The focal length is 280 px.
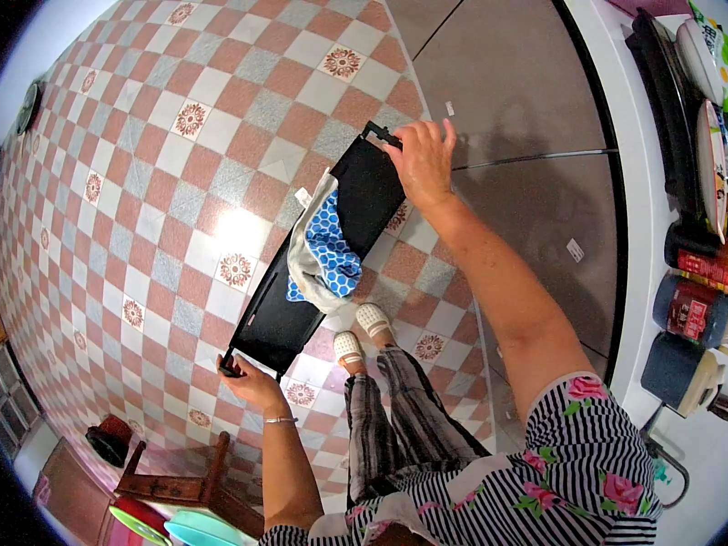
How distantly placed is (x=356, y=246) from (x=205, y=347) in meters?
0.893

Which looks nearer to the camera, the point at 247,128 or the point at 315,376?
the point at 247,128

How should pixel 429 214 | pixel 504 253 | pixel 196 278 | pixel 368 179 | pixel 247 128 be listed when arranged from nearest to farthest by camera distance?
1. pixel 504 253
2. pixel 429 214
3. pixel 368 179
4. pixel 247 128
5. pixel 196 278

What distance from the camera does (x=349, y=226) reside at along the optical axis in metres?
0.527

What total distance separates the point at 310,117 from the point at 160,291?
920mm

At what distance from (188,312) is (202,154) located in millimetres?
623

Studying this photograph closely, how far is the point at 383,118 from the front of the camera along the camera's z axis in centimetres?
88.4

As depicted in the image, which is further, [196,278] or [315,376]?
[315,376]

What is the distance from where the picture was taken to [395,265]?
1039mm

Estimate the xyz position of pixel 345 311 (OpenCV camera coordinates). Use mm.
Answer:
(-72, 144, 1053)

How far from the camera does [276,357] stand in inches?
21.36

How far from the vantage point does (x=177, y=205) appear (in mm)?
875

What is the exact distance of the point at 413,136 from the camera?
0.349 metres

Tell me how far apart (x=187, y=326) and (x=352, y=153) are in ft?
3.304

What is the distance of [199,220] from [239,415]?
2.980 feet

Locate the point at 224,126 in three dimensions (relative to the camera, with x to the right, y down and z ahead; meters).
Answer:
(-0.514, -0.512, 0.812)

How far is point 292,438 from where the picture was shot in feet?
1.356

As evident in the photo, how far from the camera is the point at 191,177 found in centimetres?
85.5

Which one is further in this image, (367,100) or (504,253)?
(367,100)

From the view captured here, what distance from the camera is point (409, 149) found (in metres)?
0.351

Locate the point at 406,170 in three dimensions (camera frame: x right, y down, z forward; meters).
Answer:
(0.058, -0.141, 0.364)

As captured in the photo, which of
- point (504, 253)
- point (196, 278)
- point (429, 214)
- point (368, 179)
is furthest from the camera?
point (196, 278)

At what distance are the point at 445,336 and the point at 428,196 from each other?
36.80 inches
